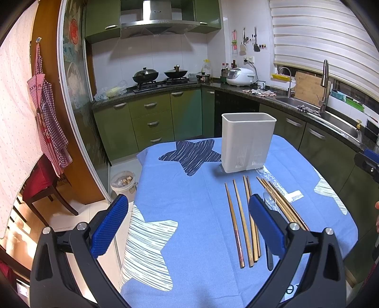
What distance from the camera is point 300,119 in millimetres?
679

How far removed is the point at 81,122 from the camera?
93.8 cm

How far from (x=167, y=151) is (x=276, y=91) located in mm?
1378

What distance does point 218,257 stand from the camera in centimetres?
21.4

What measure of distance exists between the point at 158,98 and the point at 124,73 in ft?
2.436

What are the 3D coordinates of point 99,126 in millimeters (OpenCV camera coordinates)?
(-967, -322, 1347)

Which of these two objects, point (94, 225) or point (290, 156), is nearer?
point (94, 225)

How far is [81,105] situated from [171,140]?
3.870 feet

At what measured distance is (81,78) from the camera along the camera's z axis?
1003 millimetres

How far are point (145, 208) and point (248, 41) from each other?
6.488 ft

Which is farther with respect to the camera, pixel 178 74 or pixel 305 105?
pixel 178 74

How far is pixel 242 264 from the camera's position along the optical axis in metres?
0.193

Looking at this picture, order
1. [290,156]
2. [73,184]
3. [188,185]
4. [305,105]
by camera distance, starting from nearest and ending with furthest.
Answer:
[188,185] → [290,156] → [305,105] → [73,184]

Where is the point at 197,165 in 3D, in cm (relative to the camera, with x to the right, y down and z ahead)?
(2.8, 3.0, 44.8)

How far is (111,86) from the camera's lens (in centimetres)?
161.9

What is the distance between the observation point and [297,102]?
3.031 ft

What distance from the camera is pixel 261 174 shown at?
0.391 meters
